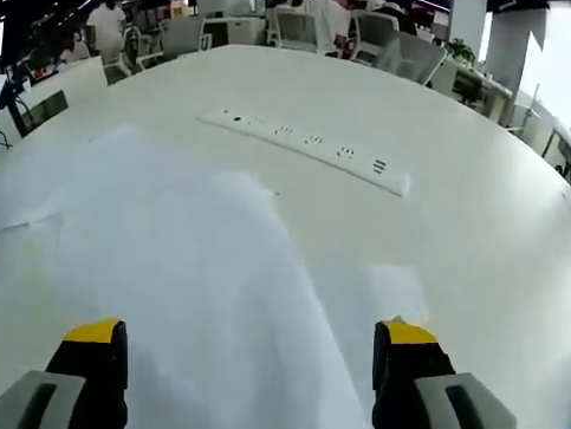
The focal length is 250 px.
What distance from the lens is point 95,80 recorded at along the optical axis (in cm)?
130.9

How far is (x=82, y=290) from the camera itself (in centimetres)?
14.1

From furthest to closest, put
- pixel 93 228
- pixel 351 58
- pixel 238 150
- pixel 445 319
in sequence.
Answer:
pixel 351 58 > pixel 238 150 > pixel 93 228 > pixel 445 319

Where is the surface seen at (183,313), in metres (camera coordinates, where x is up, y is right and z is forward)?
(-0.067, -0.065, 0.146)

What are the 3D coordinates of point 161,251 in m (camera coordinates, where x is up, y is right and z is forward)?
(-0.029, -0.097, 0.177)

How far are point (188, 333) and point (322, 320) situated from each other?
0.284ft

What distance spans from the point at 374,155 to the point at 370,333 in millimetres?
215

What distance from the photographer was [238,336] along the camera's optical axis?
0.460 feet

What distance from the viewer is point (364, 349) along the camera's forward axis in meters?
0.139

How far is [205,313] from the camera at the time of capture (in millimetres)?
148

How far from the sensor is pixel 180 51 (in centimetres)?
174.2

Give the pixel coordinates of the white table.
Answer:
(486, 235)

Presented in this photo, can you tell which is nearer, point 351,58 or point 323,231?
point 323,231

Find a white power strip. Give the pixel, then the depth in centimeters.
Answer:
(303, 145), 29.0 centimeters

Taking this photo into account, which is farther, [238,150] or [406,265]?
[238,150]

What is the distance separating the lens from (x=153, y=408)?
0.098m

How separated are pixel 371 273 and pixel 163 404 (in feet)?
0.553

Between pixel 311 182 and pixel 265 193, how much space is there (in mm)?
49

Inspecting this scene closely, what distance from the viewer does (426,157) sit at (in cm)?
30.4
